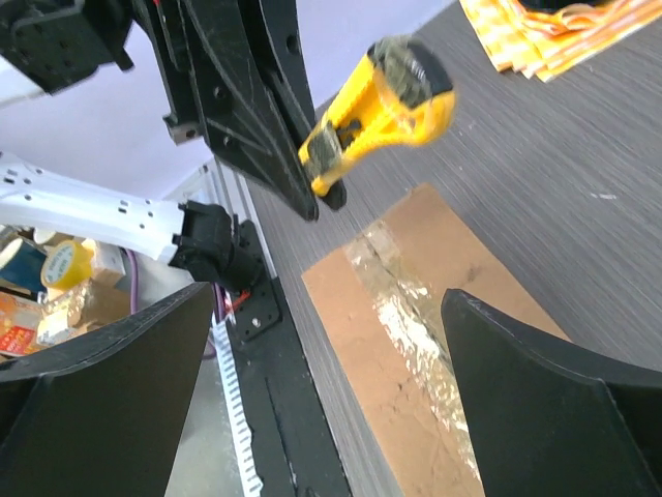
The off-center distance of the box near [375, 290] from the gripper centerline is 42 mm to the right.
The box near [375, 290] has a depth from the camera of 374 mm.
